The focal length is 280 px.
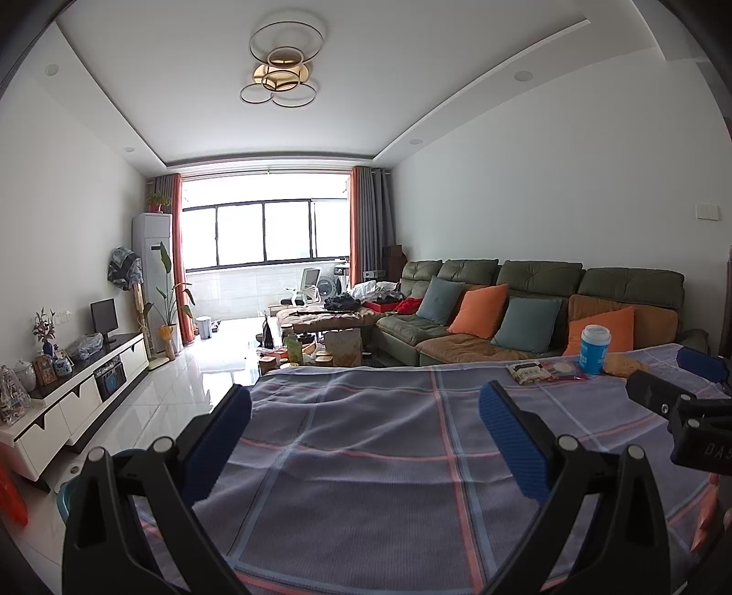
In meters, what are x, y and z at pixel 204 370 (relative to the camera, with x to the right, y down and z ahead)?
(-1.575, 0.636, 2.335)

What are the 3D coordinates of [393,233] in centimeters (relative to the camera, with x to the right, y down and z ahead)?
(36.2, -101.9, 395.2)

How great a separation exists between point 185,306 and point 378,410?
11.352 feet

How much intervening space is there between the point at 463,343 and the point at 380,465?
1.541 meters

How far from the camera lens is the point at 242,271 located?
14.698 ft

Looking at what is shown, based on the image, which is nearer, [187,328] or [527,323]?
[527,323]

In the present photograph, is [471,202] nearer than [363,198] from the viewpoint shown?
Yes

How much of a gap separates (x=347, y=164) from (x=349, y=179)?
31.4cm

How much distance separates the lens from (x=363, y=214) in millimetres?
3783

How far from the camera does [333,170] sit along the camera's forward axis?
370.4cm

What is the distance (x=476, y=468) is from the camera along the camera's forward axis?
8.60 inches

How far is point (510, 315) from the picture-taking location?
1584 millimetres

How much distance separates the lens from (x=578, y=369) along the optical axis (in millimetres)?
381

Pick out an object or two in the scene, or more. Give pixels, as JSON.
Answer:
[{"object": "teal bin", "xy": [121, 456]}, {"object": "wrapper", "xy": [624, 365]}]

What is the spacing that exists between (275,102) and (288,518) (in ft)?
8.679

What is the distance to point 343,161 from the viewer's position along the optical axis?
11.228 feet

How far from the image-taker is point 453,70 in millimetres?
1509

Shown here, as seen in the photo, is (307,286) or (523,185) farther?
(307,286)
